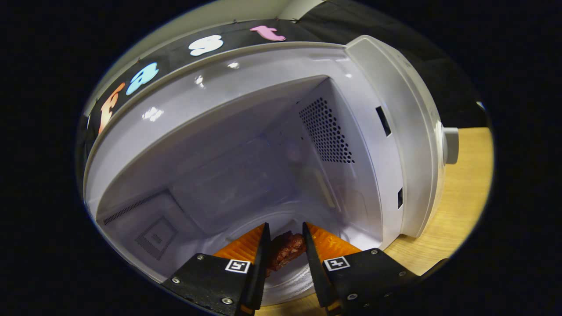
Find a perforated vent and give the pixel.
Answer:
(327,131)

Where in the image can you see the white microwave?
(386, 131)

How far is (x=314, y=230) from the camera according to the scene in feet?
0.36

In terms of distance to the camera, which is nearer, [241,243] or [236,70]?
[236,70]

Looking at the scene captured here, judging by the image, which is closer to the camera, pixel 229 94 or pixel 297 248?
pixel 229 94

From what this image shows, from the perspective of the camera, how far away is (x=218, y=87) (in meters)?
0.05

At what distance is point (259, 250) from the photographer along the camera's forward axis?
0.08 meters

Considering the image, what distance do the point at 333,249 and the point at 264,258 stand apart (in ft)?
0.16

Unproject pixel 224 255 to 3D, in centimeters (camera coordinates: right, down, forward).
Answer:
(-3.9, 7.2, 6.8)

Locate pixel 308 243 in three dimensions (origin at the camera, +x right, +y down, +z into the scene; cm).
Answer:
(2.1, 7.3, 9.1)

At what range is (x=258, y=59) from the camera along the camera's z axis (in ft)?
0.17

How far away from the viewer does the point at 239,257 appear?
67 mm

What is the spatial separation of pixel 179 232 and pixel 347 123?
1.142ft

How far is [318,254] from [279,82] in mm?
116

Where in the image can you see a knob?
(450, 145)

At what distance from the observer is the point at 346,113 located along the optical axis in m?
0.07

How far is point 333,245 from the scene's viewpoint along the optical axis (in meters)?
0.08

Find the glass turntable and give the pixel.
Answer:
[290, 276]

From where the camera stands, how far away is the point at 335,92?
67 millimetres

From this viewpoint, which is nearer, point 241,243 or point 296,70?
point 296,70
